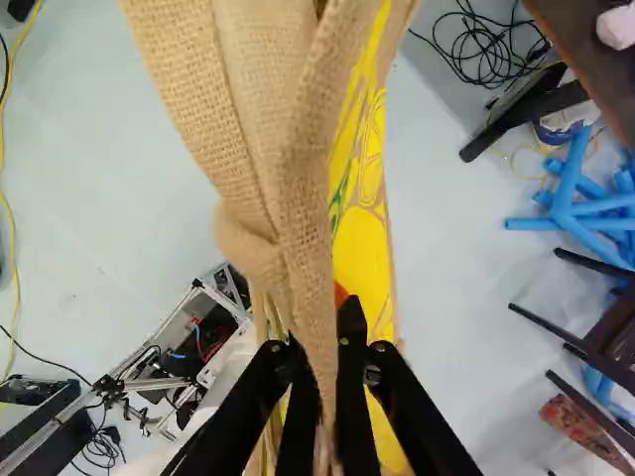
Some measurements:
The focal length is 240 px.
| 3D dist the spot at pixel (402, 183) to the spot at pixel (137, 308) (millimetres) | 1488 |
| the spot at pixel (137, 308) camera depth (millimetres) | 1224 |
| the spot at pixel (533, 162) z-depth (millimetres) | 1080 |
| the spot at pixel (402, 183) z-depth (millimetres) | 1116 |
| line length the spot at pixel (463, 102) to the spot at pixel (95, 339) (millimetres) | 2208 |
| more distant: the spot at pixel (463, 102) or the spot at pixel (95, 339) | spot at pixel (95, 339) |
